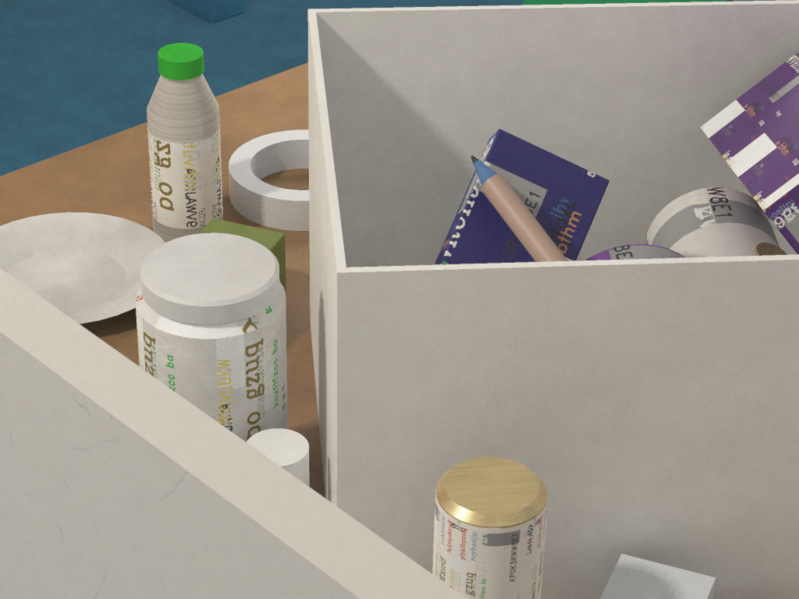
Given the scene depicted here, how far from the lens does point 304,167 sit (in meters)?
1.509

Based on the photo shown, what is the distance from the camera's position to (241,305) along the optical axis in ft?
3.517

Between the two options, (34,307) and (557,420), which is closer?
(34,307)

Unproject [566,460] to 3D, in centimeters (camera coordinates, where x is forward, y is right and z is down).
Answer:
(103.5, 8.4, 8.1)

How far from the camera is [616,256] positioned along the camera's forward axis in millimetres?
1112

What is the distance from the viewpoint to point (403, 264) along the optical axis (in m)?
1.312

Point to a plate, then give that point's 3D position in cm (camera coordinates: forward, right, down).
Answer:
(79, 260), at (138.5, -21.6, -2.6)

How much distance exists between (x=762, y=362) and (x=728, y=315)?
0.035 meters

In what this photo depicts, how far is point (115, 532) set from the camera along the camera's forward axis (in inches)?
23.54

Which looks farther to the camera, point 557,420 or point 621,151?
point 621,151

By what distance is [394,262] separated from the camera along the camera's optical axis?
1310mm

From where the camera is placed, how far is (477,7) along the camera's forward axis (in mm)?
1224

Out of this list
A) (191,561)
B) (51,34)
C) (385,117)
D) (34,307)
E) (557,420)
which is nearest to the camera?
(191,561)

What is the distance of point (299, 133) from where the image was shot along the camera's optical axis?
4.935 feet

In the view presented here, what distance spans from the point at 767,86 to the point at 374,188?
0.248 meters

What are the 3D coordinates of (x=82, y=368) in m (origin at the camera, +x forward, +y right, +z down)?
(0.592, -0.091, 0.020)

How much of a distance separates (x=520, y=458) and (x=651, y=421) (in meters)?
0.068

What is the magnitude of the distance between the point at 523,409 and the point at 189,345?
18.4cm
